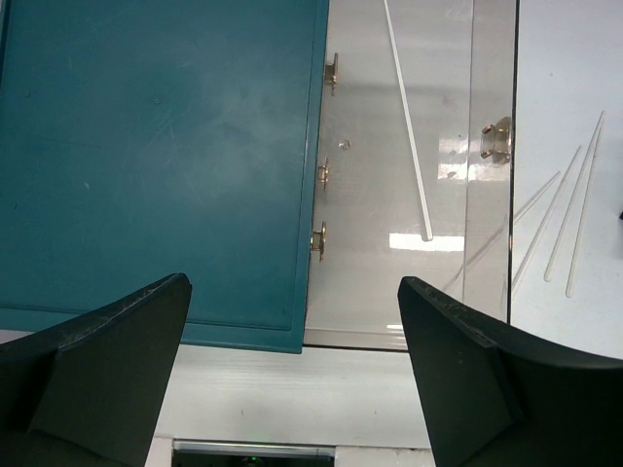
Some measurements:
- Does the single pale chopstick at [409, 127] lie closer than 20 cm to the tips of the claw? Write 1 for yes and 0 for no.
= 0
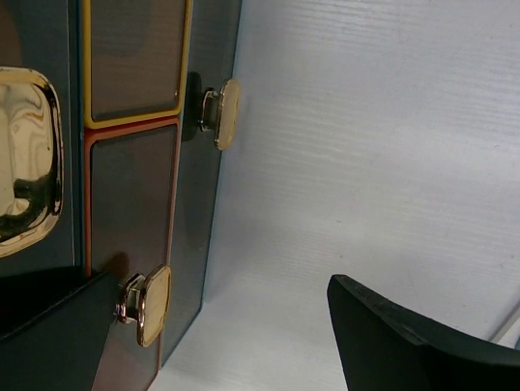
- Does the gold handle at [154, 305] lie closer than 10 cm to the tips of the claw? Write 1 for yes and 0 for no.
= 1
